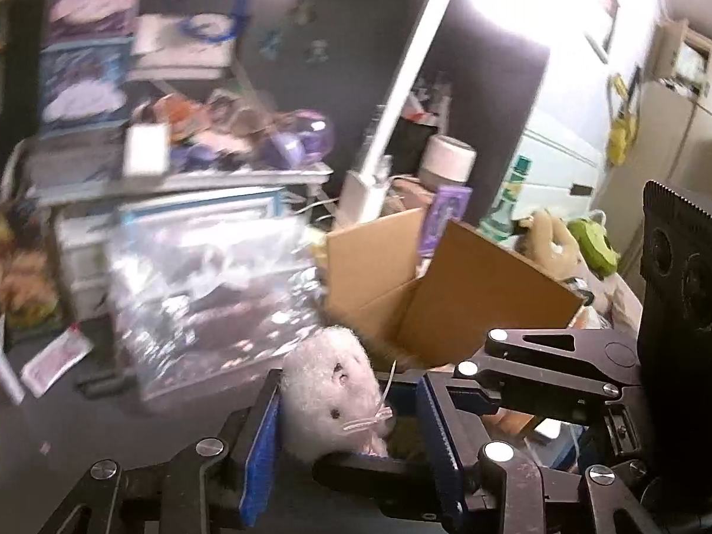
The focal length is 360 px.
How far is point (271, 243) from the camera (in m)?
0.387
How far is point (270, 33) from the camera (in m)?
0.425
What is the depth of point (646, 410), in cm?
9.4
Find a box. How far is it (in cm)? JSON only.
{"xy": [430, 321], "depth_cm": 36.8}
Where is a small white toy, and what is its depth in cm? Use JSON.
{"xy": [332, 401], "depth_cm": 10.4}
